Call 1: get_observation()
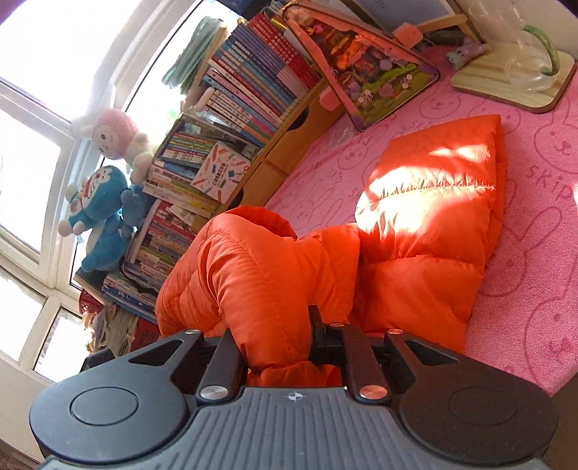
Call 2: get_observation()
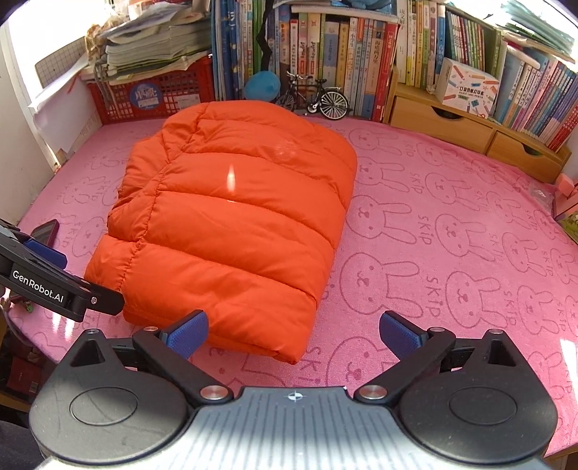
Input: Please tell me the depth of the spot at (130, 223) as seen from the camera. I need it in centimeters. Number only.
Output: 21.5
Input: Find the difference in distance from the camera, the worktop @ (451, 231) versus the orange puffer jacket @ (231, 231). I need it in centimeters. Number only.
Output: 13.6
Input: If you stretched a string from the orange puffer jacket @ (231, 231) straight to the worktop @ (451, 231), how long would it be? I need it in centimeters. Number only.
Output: 30.7
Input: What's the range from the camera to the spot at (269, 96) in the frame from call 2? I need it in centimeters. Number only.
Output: 46.1
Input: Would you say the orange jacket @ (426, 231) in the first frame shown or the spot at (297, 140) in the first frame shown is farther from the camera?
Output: spot at (297, 140) in the first frame shown
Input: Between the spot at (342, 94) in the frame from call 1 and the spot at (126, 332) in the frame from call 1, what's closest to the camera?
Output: spot at (342, 94) in the frame from call 1
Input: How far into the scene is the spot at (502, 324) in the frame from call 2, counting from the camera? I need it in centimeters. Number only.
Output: 25.8
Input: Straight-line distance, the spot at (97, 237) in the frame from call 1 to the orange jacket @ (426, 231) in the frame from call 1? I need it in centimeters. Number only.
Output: 79.7
